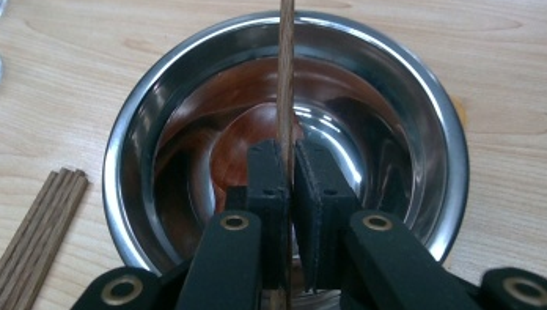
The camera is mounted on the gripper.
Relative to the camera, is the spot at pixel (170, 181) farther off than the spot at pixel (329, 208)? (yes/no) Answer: yes
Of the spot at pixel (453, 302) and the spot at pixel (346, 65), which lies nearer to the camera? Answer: spot at pixel (453, 302)
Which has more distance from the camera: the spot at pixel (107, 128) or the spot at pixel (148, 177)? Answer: spot at pixel (107, 128)
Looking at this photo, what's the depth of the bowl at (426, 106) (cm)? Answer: 13.4
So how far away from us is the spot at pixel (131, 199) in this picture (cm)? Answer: 12.9
